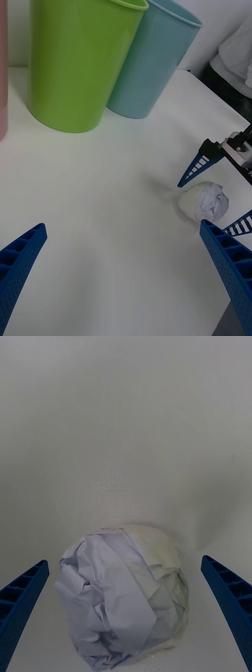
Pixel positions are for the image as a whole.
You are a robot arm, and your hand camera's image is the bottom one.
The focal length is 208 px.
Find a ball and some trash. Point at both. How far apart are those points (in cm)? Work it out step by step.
Ball: pixel (123, 561), depth ≈ 8.9 cm
Trash: pixel (126, 596), depth ≈ 8.0 cm
Gap in the image plane ≈ 1.1 cm
Depth gap = 8.9 - 8.0 = 0.9 cm
Straight-line distance = √(gap in the image plane² + depth gap²) = √(1.1² + 0.9²) = 1.4 cm
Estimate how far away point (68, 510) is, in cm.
16.3
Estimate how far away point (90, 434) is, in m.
0.163
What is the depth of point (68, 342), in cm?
16.8
